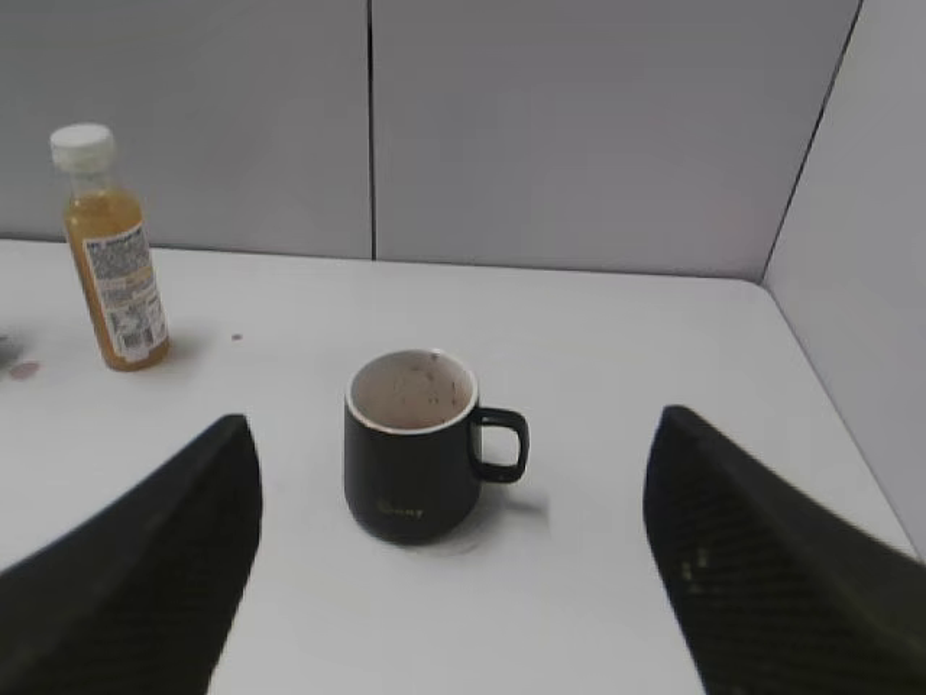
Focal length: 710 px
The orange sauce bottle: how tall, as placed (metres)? 0.178 m.
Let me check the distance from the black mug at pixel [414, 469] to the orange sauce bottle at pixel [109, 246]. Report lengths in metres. 0.277 m.
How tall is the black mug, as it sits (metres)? 0.084 m.
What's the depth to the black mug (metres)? 0.403 m.
